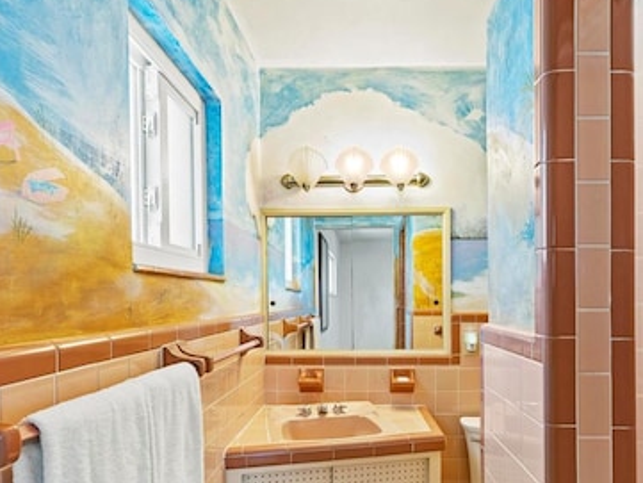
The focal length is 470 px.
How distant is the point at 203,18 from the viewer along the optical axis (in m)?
1.74

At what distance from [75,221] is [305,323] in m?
1.64

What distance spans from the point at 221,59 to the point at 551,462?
1.76 meters

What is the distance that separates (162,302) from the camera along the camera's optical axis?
1.27 m

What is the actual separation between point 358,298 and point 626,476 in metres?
1.61

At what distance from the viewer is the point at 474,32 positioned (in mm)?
2181

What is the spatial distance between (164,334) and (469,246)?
1.65m

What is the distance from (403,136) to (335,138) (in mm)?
345

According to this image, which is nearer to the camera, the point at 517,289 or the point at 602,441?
the point at 602,441

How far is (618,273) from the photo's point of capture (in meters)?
0.88

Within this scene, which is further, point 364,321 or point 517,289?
point 364,321

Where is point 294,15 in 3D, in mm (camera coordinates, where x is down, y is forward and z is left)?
(-917, 2092, 98)

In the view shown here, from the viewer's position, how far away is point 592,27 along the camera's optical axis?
936 millimetres

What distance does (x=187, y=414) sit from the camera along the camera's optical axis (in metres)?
1.04

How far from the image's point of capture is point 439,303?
7.64 ft

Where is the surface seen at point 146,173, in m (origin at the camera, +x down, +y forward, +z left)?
(-0.20, 1.52, 0.53)

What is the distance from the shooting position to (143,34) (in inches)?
57.0

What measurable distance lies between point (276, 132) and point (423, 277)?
3.42 ft

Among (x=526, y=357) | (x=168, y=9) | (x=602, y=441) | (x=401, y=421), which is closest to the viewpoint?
(x=602, y=441)

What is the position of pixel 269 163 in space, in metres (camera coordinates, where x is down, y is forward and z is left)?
(-0.38, 2.50, 0.25)

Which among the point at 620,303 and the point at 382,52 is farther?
the point at 382,52

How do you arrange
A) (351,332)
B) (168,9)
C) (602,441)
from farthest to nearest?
(351,332), (168,9), (602,441)

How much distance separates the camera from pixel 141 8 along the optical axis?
1324 mm
